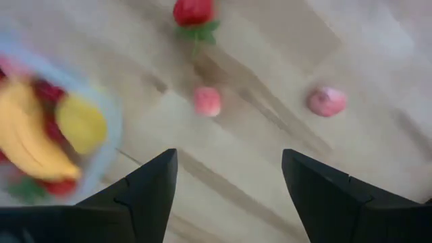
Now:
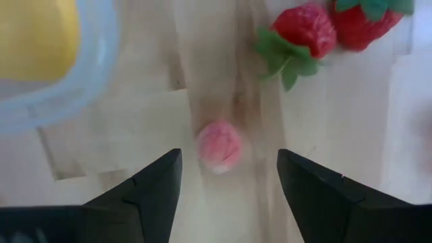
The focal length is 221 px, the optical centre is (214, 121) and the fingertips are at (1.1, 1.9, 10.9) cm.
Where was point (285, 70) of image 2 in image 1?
[200, 37]
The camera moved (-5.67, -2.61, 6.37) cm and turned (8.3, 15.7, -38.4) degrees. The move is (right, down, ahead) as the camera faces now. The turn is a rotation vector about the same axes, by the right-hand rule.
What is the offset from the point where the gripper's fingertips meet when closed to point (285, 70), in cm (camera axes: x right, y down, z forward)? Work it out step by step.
Match in image 1: (200, 37)
Lens distortion: small
Without the rotation = (200, 37) rotated by (-8.3, -15.7, 38.4) degrees = (188, 58)
Shift in x = 188 - 285 = -97 px
Pixels from centre = 188 - 214 = -26 px
Depth = (focal length * move right - pixels from centre * move ahead) / shift = (221 * (-5.67) - (-26) * 6.37) / (-97) = (-1253.07 - (-165.62)) / (-97) = -1087.45 / (-97) = 11.2 cm
Right of the camera = (x - centre x) * depth / focal length = (285 - 214) * 11.2 / 221 = 3.6 cm
Down from the camera = (y - centre y) * depth / focal length = (70 - 121) * 11.2 / 221 = -2.6 cm
Offset = (right, down, depth) - fingertips = (3.6, -2.6, 11.2) - (1.1, 1.9, 10.9) = (2.5, -4.5, 0.3) cm
Would the fingertips close on that exact spot? no
